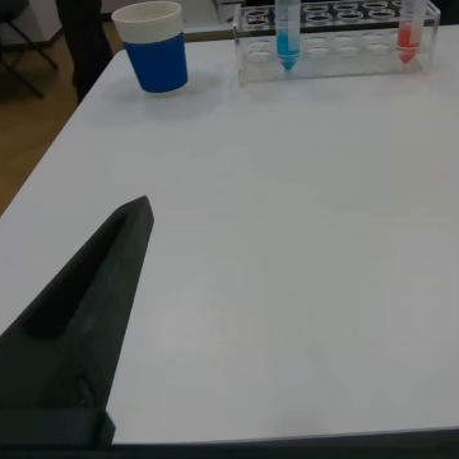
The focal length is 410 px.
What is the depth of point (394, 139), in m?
0.408
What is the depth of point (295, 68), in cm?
51.0
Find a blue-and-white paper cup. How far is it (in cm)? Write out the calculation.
Position in the image: (144, 46)
Edge pixels: (126, 51), (184, 44)
Apparent size = sqrt((184 - 126)^2 + (51 - 44)^2) = 58 px
Physical size: about 6.6 cm
Depth = focal length * physical size / apparent size = 410 * 6.6 / 58 = 46.7 cm
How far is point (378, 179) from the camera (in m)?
0.363
